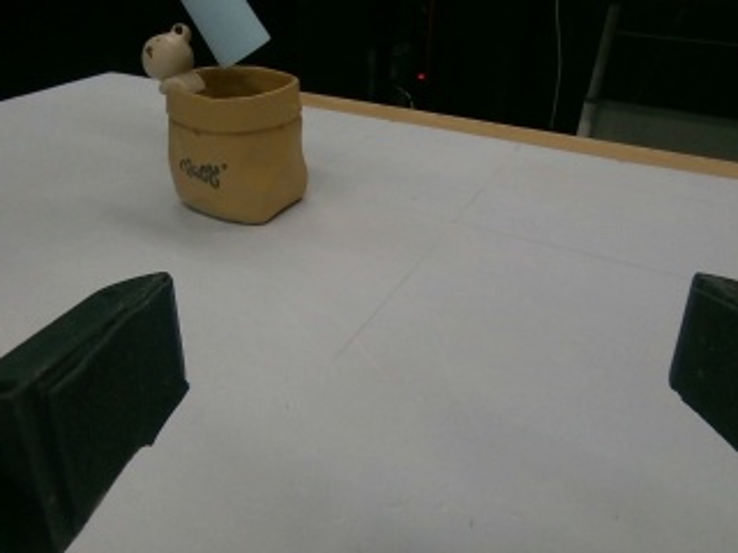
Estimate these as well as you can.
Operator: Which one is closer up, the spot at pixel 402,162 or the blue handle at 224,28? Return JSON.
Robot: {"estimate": "blue handle at 224,28"}
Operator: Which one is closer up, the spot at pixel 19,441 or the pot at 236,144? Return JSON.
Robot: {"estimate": "spot at pixel 19,441"}
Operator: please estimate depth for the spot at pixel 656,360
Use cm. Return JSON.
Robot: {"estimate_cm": 20.6}
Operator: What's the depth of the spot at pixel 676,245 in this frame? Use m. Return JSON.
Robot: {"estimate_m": 0.277}
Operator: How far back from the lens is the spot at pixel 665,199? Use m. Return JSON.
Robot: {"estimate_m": 0.322}
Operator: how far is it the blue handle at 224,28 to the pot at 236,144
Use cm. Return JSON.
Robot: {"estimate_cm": 5.9}
